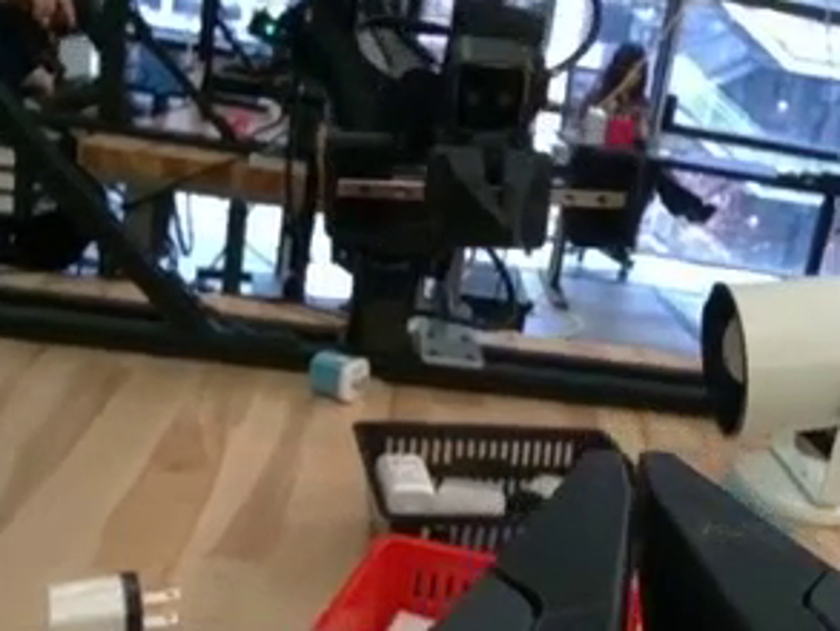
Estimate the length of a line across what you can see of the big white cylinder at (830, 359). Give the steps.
Actual span ~ 9.4 cm
Endpoints: (824, 279), (836, 422)
Span in pixels = sqrt((836 - 824)**2 + (422 - 279)**2) = 144 px
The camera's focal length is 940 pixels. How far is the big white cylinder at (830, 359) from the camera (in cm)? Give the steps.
Distance from the camera = focal length * actual span / span in pixels = 940 * 9.4 / 144 = 61.4 cm
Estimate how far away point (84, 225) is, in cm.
67.6
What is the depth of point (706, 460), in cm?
70.6
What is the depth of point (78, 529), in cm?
46.9
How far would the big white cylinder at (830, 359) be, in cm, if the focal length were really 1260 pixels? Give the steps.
Distance from the camera = focal length * actual span / span in pixels = 1260 * 9.4 / 144 = 82.2 cm
